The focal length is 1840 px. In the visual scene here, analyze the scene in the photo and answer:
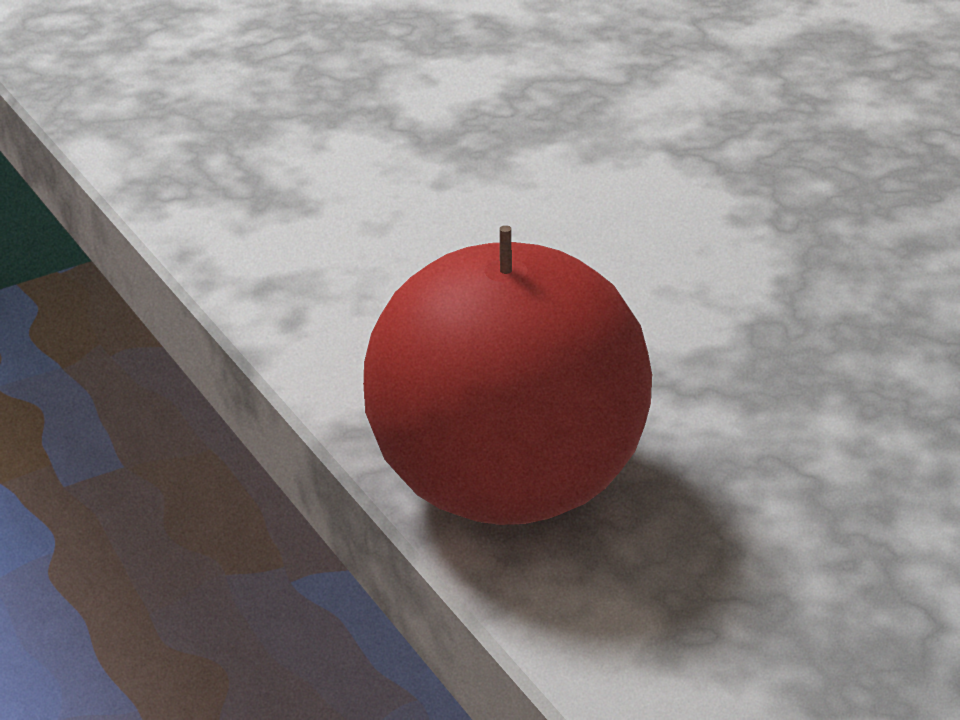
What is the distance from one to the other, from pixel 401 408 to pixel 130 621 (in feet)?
3.717

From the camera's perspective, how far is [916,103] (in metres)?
0.558

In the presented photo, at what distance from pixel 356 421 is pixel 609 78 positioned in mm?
189

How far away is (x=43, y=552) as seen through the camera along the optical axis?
5.016 feet

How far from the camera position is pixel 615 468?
1.264 feet

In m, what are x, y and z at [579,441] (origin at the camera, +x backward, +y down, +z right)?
(-0.371, 0.016, 0.020)

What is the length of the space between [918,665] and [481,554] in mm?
93

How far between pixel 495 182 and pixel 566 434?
16.8 cm

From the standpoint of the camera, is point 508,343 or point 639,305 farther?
point 639,305

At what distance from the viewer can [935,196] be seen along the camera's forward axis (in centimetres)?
51.3

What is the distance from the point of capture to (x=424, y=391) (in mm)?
371

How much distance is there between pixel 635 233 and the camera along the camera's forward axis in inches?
19.67

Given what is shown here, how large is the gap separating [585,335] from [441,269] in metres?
0.035

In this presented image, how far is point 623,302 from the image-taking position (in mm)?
388

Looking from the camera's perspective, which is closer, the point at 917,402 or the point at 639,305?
the point at 917,402

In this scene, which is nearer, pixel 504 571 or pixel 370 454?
pixel 504 571

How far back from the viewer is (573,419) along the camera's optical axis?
0.369 meters

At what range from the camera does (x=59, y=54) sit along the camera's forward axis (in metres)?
0.596

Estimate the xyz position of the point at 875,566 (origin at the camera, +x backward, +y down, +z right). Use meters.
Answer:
(-0.389, 0.044, 0.084)

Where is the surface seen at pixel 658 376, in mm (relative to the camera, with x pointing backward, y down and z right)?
(-446, 4, 43)

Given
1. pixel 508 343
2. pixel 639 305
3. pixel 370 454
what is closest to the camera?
pixel 508 343

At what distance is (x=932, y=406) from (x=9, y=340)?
1463mm

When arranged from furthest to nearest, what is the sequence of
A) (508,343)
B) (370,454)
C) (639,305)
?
(639,305), (370,454), (508,343)
